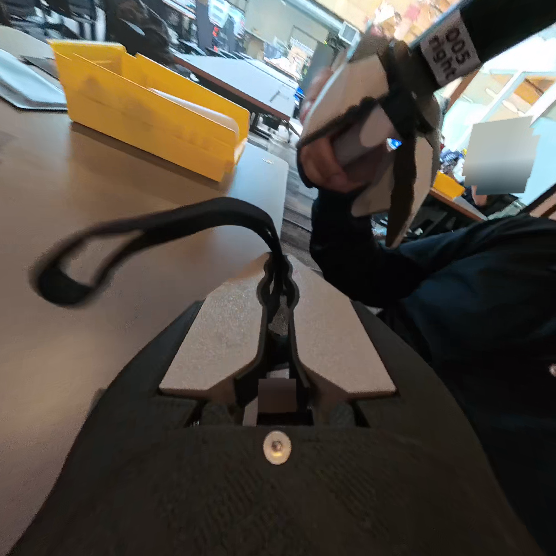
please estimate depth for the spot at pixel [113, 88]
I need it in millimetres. 379mm
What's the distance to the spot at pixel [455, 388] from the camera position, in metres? 0.252m
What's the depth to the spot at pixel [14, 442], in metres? 0.149m
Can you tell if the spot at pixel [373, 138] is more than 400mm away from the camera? no
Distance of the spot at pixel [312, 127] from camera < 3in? no
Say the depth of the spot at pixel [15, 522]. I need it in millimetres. 130mm
